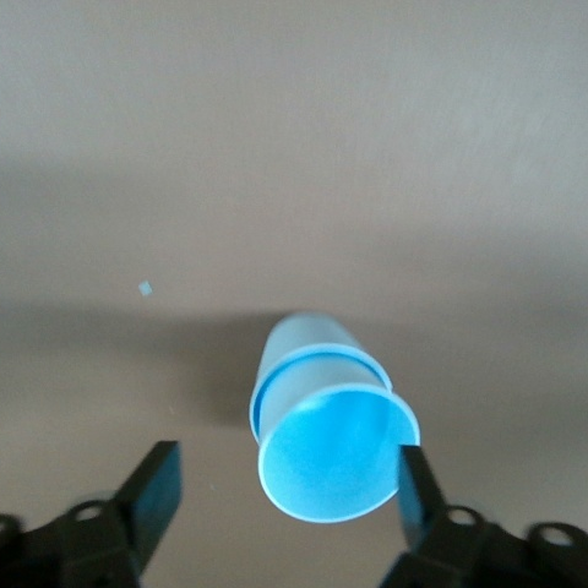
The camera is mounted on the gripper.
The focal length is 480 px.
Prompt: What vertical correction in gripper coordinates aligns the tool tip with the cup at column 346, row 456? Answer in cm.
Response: 2.9 down

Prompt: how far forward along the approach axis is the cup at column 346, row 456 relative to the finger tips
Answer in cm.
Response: 8.7

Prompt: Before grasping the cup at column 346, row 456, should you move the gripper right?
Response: yes

